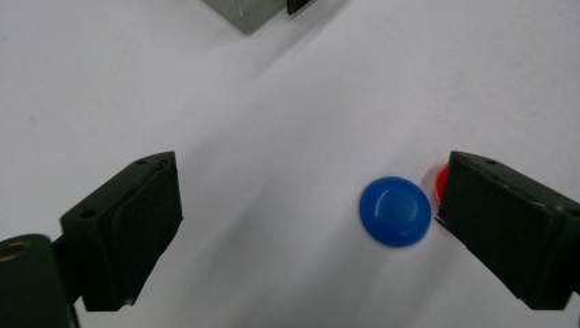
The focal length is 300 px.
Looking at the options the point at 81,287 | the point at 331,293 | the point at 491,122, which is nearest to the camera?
the point at 81,287

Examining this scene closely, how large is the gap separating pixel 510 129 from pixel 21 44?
25.0cm

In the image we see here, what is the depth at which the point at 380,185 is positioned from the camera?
122mm

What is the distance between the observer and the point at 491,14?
0.515 ft

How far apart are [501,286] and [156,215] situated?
0.415ft

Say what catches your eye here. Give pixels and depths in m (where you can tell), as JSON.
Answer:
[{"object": "blue button", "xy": [396, 211], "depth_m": 0.118}, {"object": "red button", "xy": [442, 182]}]

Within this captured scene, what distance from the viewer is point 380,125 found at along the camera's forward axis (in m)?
0.137

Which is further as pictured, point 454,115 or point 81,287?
point 454,115

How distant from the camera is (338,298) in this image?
0.372 ft

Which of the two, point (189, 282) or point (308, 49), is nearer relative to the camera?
point (189, 282)

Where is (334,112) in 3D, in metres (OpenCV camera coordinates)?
(0.021, -0.024, 0.140)

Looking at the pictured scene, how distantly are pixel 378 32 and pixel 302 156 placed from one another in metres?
0.080

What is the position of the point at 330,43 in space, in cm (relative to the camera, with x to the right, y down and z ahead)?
(2.1, -6.2, 15.3)

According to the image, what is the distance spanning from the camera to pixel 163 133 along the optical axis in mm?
138

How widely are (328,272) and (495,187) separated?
0.221ft

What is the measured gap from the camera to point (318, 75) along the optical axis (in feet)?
0.480

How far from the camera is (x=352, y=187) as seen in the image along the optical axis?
0.128 m

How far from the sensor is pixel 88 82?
0.148 meters
